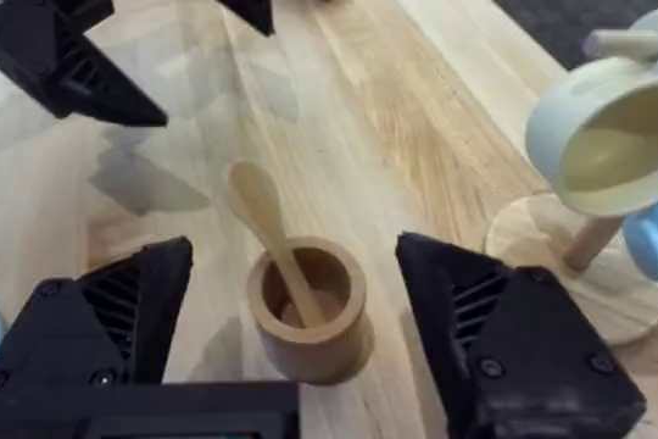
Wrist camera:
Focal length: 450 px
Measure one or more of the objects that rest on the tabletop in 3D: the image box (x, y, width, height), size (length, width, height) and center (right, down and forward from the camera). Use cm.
wooden cup: [247, 237, 122, 147]; [5.8, 5.5, 5.8]; [-1.0, 5.2, 23.7] cm

